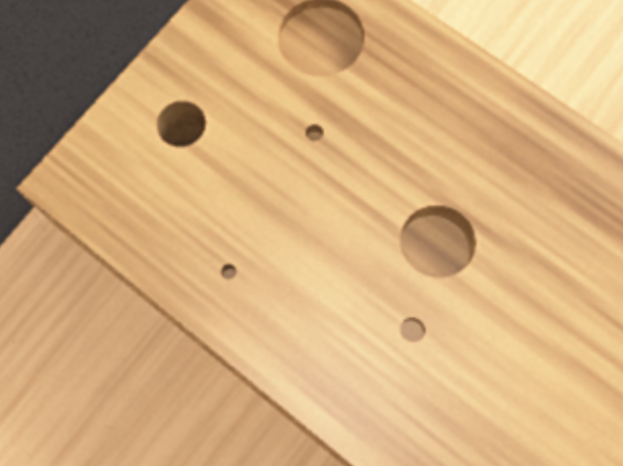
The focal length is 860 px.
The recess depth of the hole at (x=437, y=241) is 1.1 centimetres.
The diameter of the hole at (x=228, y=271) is 0.5 centimetres.
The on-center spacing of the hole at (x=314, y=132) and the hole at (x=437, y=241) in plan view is 5.0 centimetres.
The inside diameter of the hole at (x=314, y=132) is 0.6 centimetres.
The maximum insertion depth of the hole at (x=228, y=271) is 0.7 centimetres.
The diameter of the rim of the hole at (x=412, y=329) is 0.7 centimetres.
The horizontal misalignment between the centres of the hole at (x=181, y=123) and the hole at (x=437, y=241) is 8.6 centimetres.
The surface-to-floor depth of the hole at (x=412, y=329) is 0.5 centimetres.
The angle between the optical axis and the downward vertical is 16°.
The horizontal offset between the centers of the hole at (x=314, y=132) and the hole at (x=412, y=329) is 6.7 centimetres.
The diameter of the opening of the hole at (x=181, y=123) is 1.6 centimetres.
